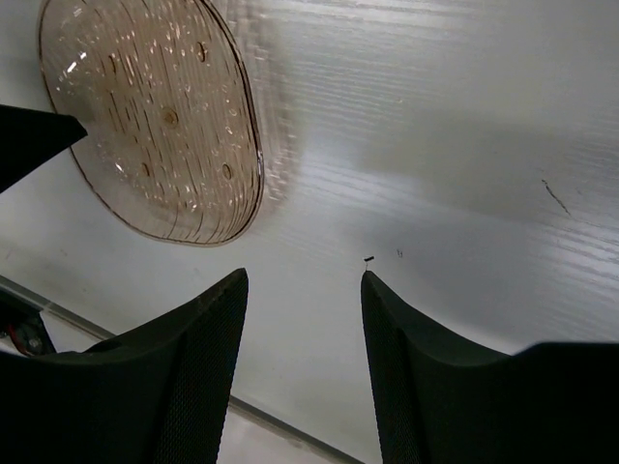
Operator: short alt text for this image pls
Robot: Gripper over a white table with a clear dish
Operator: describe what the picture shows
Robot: A wrist-camera view of two black gripper fingers above a scuffed white surface, with a transparent ridged round object toward the upper left.
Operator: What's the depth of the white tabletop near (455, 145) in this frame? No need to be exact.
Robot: 16 cm
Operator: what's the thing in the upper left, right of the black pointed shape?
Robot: It's a clear round dish or lid with a ridged pattern.
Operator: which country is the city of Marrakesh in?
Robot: Morocco
